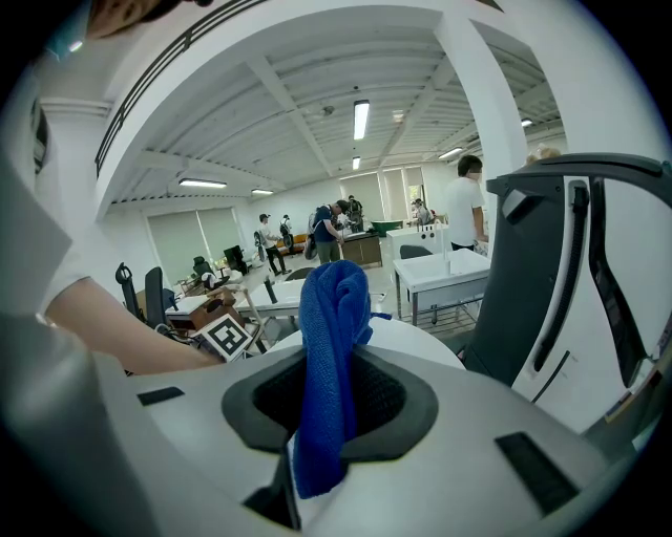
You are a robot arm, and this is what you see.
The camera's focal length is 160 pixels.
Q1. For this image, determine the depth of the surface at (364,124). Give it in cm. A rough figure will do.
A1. 191 centimetres

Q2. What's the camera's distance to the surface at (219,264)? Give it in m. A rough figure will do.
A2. 4.52 metres

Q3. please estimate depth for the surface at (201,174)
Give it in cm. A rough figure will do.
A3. 251 centimetres

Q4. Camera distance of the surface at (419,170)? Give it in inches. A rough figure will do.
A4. 179 inches

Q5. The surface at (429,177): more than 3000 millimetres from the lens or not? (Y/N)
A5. Y

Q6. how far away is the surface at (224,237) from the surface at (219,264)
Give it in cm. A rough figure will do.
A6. 101 centimetres

